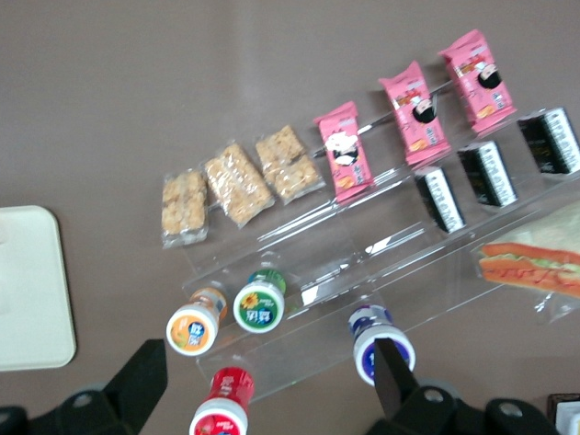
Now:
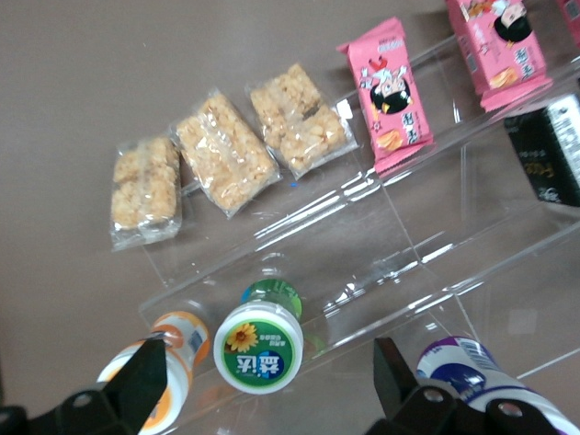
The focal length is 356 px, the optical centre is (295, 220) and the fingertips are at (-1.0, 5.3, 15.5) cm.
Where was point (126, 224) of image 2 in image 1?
[172, 231]
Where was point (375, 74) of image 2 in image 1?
[336, 140]
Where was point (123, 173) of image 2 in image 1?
[169, 196]
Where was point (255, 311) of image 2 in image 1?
[258, 286]
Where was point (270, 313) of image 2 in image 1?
[265, 287]
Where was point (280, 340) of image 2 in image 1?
[271, 302]
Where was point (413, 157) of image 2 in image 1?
[360, 193]
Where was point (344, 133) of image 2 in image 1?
[316, 176]
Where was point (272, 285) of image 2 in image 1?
[267, 273]
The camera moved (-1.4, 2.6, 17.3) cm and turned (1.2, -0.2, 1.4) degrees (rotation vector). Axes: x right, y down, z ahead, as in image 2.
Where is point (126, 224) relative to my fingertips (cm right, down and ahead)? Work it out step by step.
In image 1: (172, 231)
Lens distortion: small
With the camera's turn undone = (172, 231) rotated by (-1.2, 0.2, -1.4) degrees = (174, 241)
Disparity in x = 174 - 126 = 48 px
Pixels from centre = 174 - 295 = -121 px
Depth = (focal length * move right - pixels from centre * move ahead) / disparity = (356 * (-1.4) - (-121) * 17.3) / 48 = (-498.4 - (-2093.3)) / 48 = 1594.9 / 48 = 33.2 cm
Right of the camera ≈ -15.9 cm
Down from the camera ≈ 0.4 cm
From the fingertips = (right, down, depth) - fingertips = (-15.9, 0.4, 33.2) - (-1.0, 5.3, 15.5) = (-14.9, -4.9, 17.7) cm
Would the fingertips close on that exact spot? no
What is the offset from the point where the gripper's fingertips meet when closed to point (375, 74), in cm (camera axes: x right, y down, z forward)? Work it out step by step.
In image 1: (336, 140)
Lens distortion: small
With the camera's turn undone = (336, 140) rotated by (-1.2, 0.2, -1.4) degrees = (335, 147)
Disparity in y = 147 - 74 = 73 px
Pixels from centre = 147 - 220 = -73 px
Depth = (focal length * move down - pixels from centre * move ahead) / disparity = (356 * 2.6 - (-73) * 17.3) / 73 = (925.6 - (-1262.9)) / 73 = 2188.5 / 73 = 30.0 cm
Right of the camera ≈ 6.8 cm
Down from the camera ≈ -12.5 cm
From the fingertips = (right, down, depth) - fingertips = (6.8, -12.5, 30.0) - (-1.0, 5.3, 15.5) = (7.8, -17.8, 14.5) cm
Would the fingertips close on that exact spot? no
